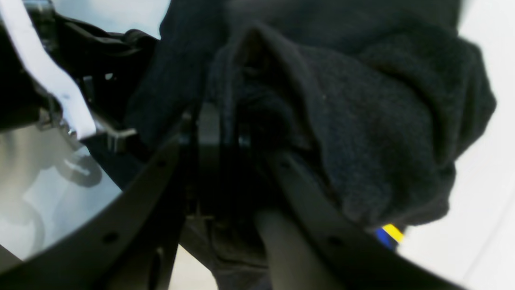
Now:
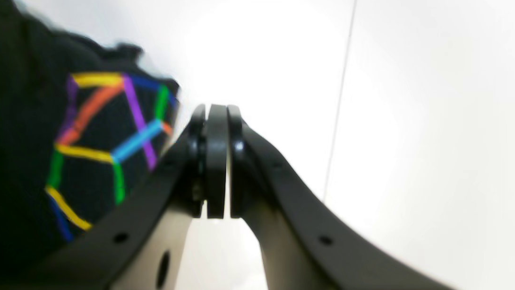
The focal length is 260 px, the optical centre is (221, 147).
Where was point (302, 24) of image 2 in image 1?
[510, 75]
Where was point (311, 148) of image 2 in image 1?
[464, 210]
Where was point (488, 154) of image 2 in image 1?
out of view
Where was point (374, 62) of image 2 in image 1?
out of view
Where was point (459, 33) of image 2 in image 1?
out of view
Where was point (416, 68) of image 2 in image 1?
out of view
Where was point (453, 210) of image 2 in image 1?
out of view
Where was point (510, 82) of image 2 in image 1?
out of view
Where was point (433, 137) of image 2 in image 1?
out of view
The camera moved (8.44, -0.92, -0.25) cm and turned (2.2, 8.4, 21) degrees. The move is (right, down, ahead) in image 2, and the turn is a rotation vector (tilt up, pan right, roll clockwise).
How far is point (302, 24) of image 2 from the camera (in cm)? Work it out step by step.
Match in image 1: (510, 75)
Lens distortion: too large to triangulate
Estimated depth ~ 22.1 cm
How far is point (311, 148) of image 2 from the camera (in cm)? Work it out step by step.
Match in image 1: (464, 210)
Lens distortion: small
With the camera's turn undone = (464, 210) rotated by (-2.2, -8.4, -21) degrees = (409, 138)
Parallax in x = 409 - 311 = 98 px
Pixels from centre = 409 - 221 = 188 px
Depth = (focal length * move right - pixels from centre * move ahead) / parallax = (260 * 8.44 - 188 * (-0.25)) / 98 = (2194.4 - (-47)) / 98 = 2241.4 / 98 = 22.9 cm
